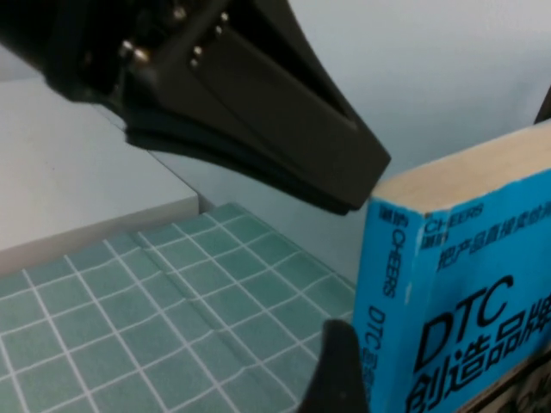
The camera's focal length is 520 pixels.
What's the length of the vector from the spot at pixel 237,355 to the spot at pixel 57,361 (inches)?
roughly 5.5 in

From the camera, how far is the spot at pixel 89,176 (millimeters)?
roughly 688 mm

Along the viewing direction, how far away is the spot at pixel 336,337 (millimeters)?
roughly 101 mm

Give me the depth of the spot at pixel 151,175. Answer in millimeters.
roughly 695 mm

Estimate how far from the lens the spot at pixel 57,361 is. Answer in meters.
roughly 0.408 m

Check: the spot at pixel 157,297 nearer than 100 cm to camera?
yes

